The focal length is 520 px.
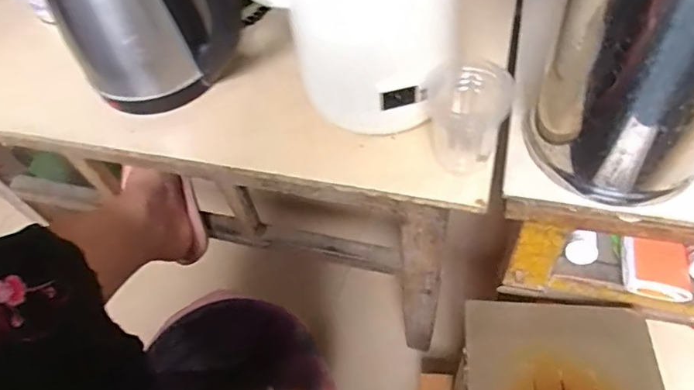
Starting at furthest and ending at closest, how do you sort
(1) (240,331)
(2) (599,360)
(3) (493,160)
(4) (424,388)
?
(4) (424,388), (1) (240,331), (2) (599,360), (3) (493,160)

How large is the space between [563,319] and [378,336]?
0.39 m

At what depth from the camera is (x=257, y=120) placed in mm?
546

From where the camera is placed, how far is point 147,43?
49.7cm

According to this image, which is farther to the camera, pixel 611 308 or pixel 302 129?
pixel 611 308

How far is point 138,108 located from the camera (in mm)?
558

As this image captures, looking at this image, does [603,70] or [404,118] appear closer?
[603,70]

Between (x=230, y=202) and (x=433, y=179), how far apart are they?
279 mm

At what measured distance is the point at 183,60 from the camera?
526 millimetres

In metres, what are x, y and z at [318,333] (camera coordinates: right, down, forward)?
(-0.052, 0.252, 0.940)

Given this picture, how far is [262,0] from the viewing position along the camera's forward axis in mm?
434

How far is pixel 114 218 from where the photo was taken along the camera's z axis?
1.920ft

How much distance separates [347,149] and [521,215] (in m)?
0.17

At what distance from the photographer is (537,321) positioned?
607 mm

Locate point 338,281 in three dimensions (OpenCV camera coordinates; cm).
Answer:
(-1.5, 15.8, 94.4)

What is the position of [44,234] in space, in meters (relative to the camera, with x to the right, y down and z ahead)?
(-0.309, 0.040, 0.526)

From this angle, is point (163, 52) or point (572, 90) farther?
point (163, 52)

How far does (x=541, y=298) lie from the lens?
65.3 cm

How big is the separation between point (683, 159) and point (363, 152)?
26.8 centimetres

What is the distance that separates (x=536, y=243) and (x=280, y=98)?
12.53 inches

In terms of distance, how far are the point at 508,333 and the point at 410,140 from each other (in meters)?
0.26

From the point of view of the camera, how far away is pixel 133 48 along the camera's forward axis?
1.628 feet

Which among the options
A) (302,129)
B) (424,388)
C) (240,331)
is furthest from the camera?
(424,388)
